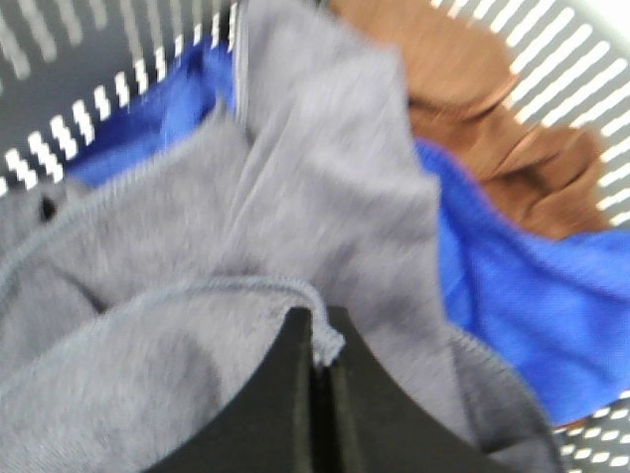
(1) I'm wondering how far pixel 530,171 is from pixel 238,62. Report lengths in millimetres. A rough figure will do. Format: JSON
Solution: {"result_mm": 155}
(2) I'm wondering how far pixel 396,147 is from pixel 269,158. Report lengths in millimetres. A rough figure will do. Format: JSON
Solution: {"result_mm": 58}
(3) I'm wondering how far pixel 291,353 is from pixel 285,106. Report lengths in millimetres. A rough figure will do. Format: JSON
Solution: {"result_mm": 117}
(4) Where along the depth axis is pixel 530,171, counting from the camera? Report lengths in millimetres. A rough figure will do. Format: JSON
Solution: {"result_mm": 252}
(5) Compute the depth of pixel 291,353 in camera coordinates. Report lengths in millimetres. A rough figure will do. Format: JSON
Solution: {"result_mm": 94}
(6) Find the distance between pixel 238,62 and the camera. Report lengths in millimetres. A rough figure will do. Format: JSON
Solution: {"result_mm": 211}
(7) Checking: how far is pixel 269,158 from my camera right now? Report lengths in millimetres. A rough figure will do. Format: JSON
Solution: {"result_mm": 183}
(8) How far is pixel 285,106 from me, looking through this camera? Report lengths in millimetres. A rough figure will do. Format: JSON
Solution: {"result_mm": 187}
